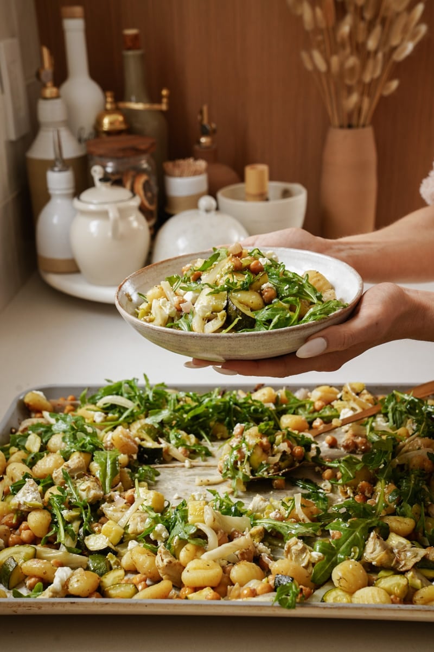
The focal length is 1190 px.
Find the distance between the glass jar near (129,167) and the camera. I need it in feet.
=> 4.9 ft
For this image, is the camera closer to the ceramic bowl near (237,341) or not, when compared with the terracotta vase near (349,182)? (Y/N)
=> Y
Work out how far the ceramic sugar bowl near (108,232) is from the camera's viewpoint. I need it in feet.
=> 4.7 ft
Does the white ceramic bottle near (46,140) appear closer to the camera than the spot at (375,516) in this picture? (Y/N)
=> N
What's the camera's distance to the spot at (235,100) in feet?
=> 5.5 ft
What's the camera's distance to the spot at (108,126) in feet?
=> 5.0 ft
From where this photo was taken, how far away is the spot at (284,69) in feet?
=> 5.5 ft
